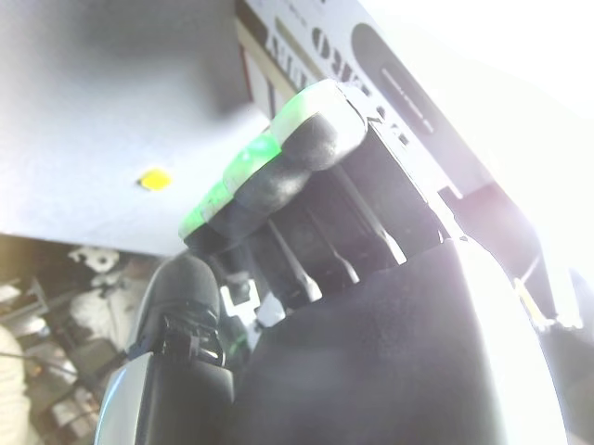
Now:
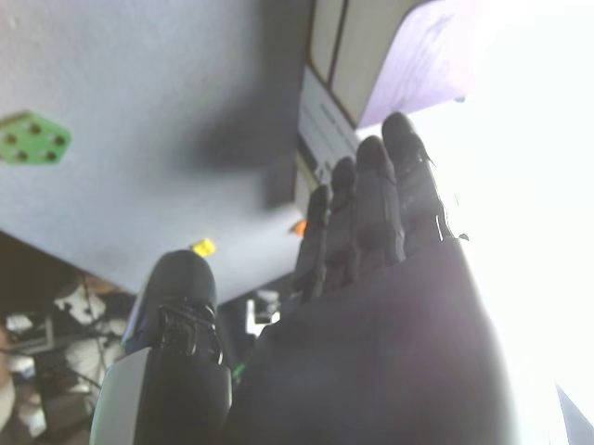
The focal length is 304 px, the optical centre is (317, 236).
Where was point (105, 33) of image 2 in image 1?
out of view
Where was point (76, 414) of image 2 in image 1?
[104, 357]
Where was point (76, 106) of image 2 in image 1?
out of view
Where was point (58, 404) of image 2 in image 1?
[82, 352]
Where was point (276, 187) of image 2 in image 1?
[223, 83]
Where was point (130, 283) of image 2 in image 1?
[85, 237]
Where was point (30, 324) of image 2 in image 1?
[17, 293]
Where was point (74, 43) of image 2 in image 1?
out of view
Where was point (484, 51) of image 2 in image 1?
out of view
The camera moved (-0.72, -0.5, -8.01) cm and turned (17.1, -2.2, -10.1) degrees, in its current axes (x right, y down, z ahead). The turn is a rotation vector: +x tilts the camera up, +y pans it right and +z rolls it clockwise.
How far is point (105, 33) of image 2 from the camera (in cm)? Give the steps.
In image 1: out of view, so can't triangulate
Estimated depth ~ 20.5 cm
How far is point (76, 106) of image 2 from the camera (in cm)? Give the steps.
In image 1: out of view, so can't triangulate
Estimated depth ~ 23.6 cm
